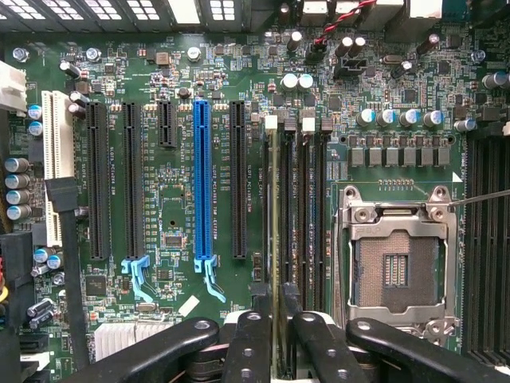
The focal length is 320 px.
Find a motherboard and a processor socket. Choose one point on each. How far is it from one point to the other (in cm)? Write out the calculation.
Motherboard: pixel (197, 141), depth ≈ 18.0 cm
Processor socket: pixel (397, 246), depth ≈ 19.1 cm
Offset across the image ≈ 13.5 cm
Depth offset = 19.1 - 18.0 = 1.1 cm
Total distance = √(offset across the image² + depth offset²) = √(13.5² + 1.1²) = 13.5 cm
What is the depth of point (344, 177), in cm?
19.1
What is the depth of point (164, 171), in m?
0.188
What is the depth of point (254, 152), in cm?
18.9
